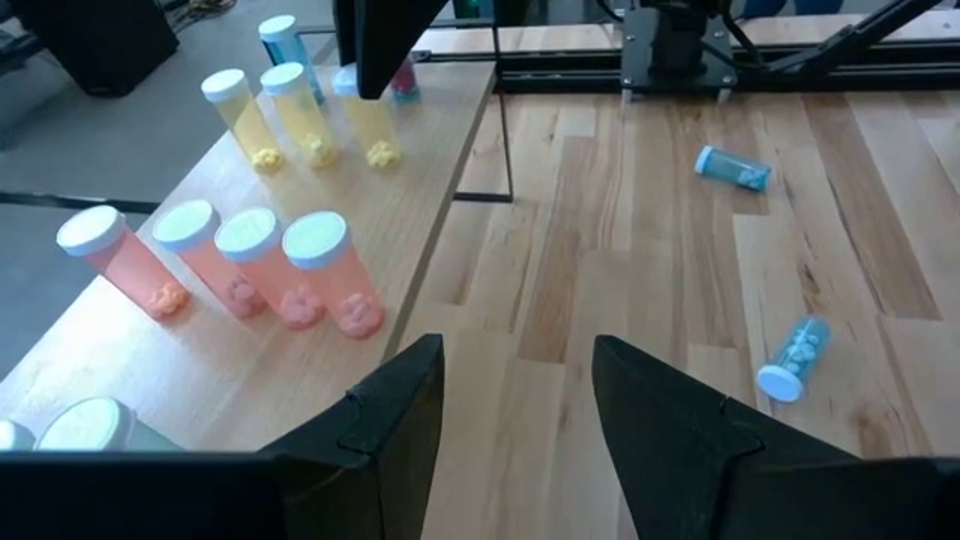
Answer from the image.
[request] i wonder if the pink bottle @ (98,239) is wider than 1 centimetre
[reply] yes
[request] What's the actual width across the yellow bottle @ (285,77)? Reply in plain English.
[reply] Roughly 2.3 centimetres.
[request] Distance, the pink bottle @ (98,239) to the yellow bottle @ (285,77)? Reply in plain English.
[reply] Around 13.4 centimetres.
